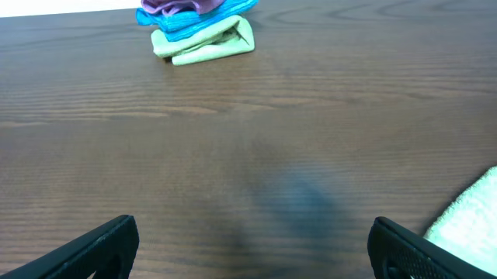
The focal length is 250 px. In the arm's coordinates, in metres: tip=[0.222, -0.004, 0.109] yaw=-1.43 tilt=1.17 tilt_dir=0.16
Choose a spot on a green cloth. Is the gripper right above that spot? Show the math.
Green cloth: at (470, 221)
Spot straight below the gripper: below the picture
Offset right in the picture ≈ 0.178 m
Offset up in the picture ≈ 0.050 m
Picture right, in the arm's axes = (cos(yaw), sin(yaw)) = (cos(-1.43), sin(-1.43)) = (0.140, -0.990)
Picture up, in the arm's axes = (-sin(yaw), cos(yaw)) = (0.990, 0.140)
Move = offset right × picture right + offset up × picture up = 0.178 × (0.140, -0.990) + 0.050 × (0.990, 0.140) = (0.074, -0.169) m
New position = tip + move = (0.222, -0.004) + (0.074, -0.169) = (0.296, -0.173) m
Length of the move = √(0.074² + (-0.169)²) = 0.184 m
Lined up (within 0.02 m)? 0.184 ≥ 0.02, so no
